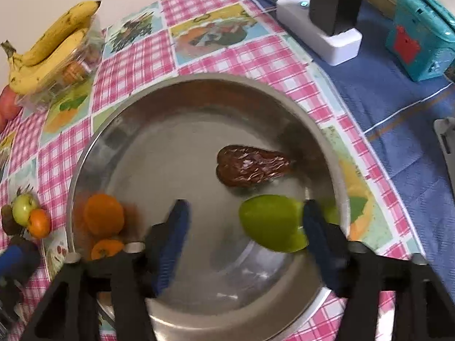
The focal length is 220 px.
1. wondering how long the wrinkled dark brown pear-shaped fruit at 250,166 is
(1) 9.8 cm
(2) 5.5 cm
(2)
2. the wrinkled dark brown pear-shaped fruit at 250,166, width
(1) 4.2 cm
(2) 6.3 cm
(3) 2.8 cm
(3)
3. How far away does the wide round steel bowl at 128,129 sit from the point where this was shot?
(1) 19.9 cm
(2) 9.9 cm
(1)
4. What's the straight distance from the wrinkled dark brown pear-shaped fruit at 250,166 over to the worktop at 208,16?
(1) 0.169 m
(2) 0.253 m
(2)
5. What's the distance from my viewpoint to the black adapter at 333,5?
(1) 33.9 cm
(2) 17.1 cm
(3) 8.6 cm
(2)
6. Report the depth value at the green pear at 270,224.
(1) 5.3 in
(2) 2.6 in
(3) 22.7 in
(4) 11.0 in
(1)
